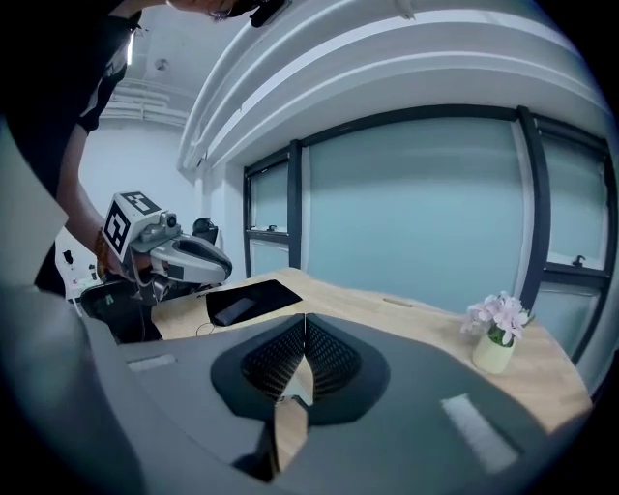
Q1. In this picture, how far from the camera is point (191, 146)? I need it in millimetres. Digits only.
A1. 1362

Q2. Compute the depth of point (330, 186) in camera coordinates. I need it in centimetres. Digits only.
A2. 109.8

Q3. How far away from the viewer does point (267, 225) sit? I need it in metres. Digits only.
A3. 1.689

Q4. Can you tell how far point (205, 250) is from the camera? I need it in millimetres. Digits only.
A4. 199

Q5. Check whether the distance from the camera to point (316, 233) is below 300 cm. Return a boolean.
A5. True

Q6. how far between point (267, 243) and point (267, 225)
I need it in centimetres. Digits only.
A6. 20.9

